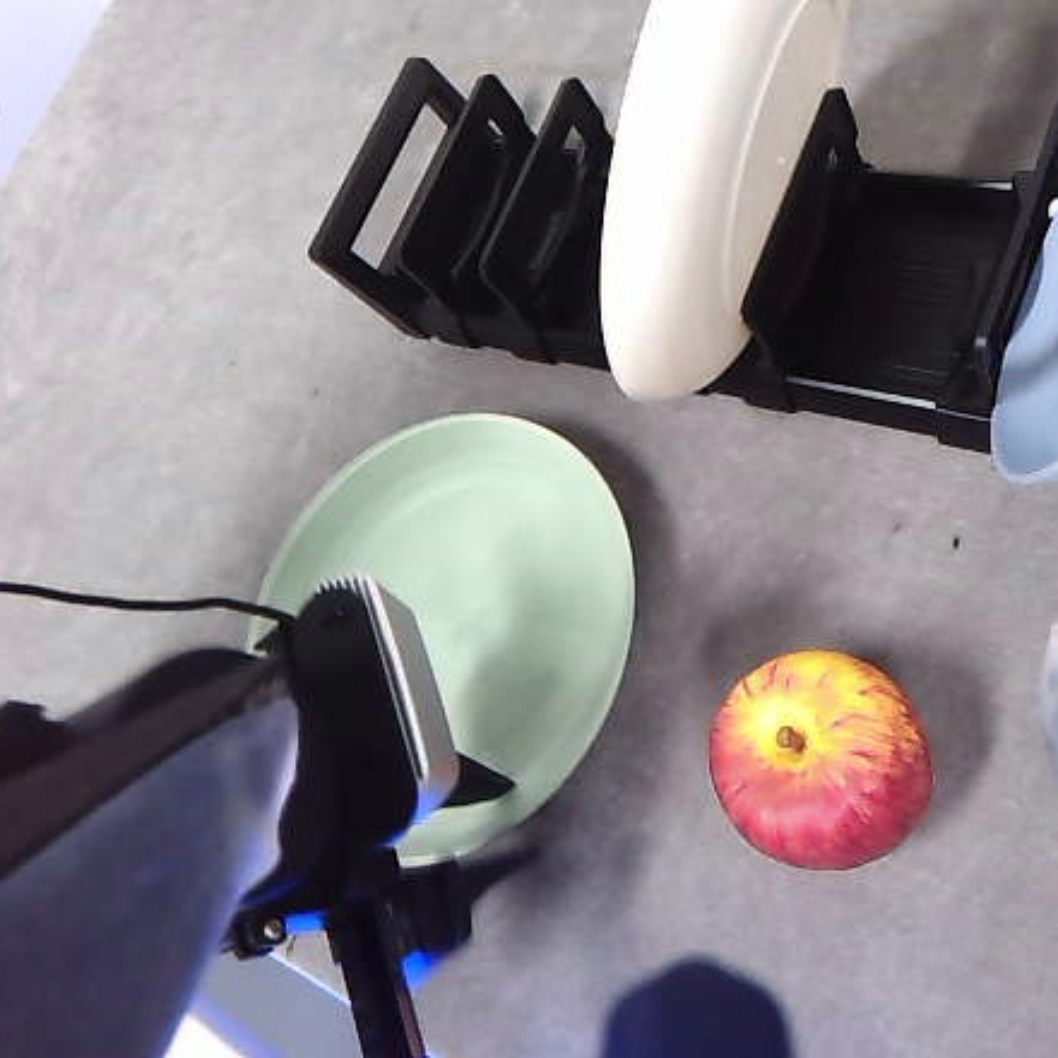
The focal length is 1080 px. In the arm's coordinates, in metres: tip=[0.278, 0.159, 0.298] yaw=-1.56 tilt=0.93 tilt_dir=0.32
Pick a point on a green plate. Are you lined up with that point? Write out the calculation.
Green plate: at (470, 566)
Where the gripper would land if it went straight down: (987, 930)
Gap right in the image ≈ -0.217 m
Gap up in the image ≈ 0.164 m
Image right, in the arm's axes = (cos(yaw), sin(yaw)) = (cos(-1.56), sin(-1.56)) = (0.011, -1.000)
Image up, in the arm's axes = (-sin(yaw), cos(yaw)) = (1.000, 0.011)
Move = gap right × image right + gap up × image up = -0.217 × (0.011, -1.000) + 0.164 × (1.000, 0.011) = (0.162, 0.219) m
New position = tip + move = (0.278, 0.159) + (0.162, 0.219) = (0.440, 0.378) m
Length of the move = √(0.162² + 0.219²) = 0.272 m
Lined up (within 0.02 m)? 0.272 ≥ 0.02, so no
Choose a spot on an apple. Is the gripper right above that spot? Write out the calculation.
Apple: at (823, 758)
Where the gripper would land if it went straight down: (987, 930)
Gap right in the image ≈ -0.037 m
Gap up in the image ≈ 0.045 m
Image right, in the arm's axes = (cos(yaw), sin(yaw)) = (cos(-1.56), sin(-1.56)) = (0.011, -1.000)
Image up, in the arm's axes = (-sin(yaw), cos(yaw)) = (1.000, 0.011)
Move = gap right × image right + gap up × image up = -0.037 × (0.011, -1.000) + 0.045 × (1.000, 0.011) = (0.045, 0.037) m
New position = tip + move = (0.278, 0.159) + (0.045, 0.037) = (0.323, 0.196) m
Length of the move = √(0.045² + 0.037²) = 0.058 m
Lined up (within 0.02 m)? 0.058 ≥ 0.02, so no
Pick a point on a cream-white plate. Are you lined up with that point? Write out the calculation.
Cream-white plate: at (722, 133)
Where the gripper would land if it went straight down: (987, 930)
Gap right in the image ≈ -0.029 m
Gap up in the image ≈ 0.205 m
Image right, in the arm's axes = (cos(yaw), sin(yaw)) = (cos(-1.56), sin(-1.56)) = (0.011, -1.000)
Image up, in the arm's axes = (-sin(yaw), cos(yaw)) = (1.000, 0.011)
Move = gap right × image right + gap up × image up = -0.029 × (0.011, -1.000) + 0.205 × (1.000, 0.011) = (0.205, 0.031) m
New position = tip + move = (0.278, 0.159) + (0.205, 0.031) = (0.483, 0.190) m
Length of the move = √(0.205² + 0.031²) = 0.207 m
Lined up (within 0.02 m)? 0.207 ≥ 0.02, so no
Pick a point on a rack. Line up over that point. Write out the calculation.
Rack: at (902, 289)
Where the gripper would land if it went straight down: (987, 930)
Gap right in the image ≈ 0.000 m
Gap up in the image ≈ 0.254 m
Image right, in the arm's axes = (cos(yaw), sin(yaw)) = (cos(-1.56), sin(-1.56)) = (0.011, -1.000)
Image up, in the arm's axes = (-sin(yaw), cos(yaw)) = (1.000, 0.011)
Move = gap right × image right + gap up × image up = 0.000 × (0.011, -1.000) + 0.254 × (1.000, 0.011) = (0.254, 0.003) m
New position = tip + move = (0.278, 0.159) + (0.254, 0.003) = (0.532, 0.162) m
Length of the move = √(0.254² + 0.003²) = 0.254 m
Already lined up (within 0.02 m)? 0.254 ≥ 0.02, so no
